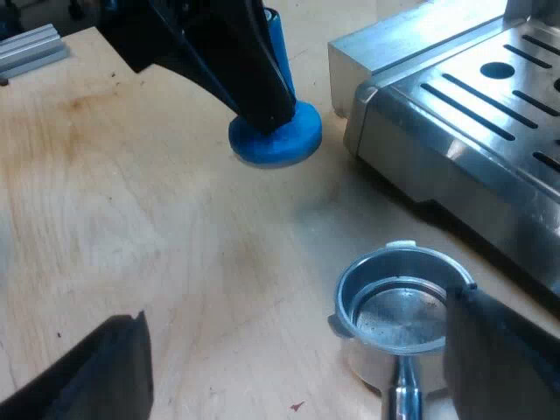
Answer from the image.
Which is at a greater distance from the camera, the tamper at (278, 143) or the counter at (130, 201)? the counter
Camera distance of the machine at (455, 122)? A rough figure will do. 0.28 m
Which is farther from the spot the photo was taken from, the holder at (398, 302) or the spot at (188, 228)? the spot at (188, 228)
